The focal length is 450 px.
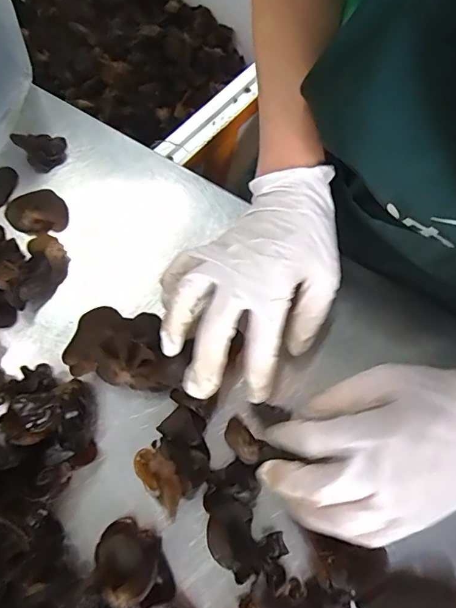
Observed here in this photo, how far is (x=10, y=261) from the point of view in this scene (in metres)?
0.307

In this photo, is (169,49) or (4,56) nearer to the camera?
(4,56)

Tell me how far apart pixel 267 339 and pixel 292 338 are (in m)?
0.031

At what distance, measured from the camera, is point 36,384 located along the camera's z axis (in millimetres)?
302

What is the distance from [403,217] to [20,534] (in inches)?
11.35

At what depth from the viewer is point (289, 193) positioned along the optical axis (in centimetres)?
31.9

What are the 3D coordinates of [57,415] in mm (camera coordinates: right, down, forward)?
(-116, 75, 304)

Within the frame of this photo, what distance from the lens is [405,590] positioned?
0.306 meters

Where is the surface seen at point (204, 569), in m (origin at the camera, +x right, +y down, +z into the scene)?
(-0.017, 0.170, 0.310)

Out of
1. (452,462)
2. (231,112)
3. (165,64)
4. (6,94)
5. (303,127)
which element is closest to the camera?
(452,462)

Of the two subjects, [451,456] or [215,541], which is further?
[215,541]

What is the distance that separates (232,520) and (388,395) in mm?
124

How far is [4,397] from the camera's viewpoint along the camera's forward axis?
31.1cm

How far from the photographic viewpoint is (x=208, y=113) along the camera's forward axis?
18.28 inches

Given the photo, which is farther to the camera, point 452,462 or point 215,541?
point 215,541

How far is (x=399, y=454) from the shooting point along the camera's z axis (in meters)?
0.260

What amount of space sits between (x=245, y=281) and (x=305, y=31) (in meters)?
0.197

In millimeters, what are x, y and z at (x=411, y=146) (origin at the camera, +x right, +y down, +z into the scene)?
(94, -82, 236)

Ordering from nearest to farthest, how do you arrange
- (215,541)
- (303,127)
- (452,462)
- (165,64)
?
(452,462), (215,541), (303,127), (165,64)

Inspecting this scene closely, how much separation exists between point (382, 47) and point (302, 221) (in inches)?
4.70

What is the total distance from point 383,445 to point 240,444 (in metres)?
0.089

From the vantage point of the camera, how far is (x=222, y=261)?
30.9 cm

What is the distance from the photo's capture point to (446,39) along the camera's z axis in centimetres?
18.8
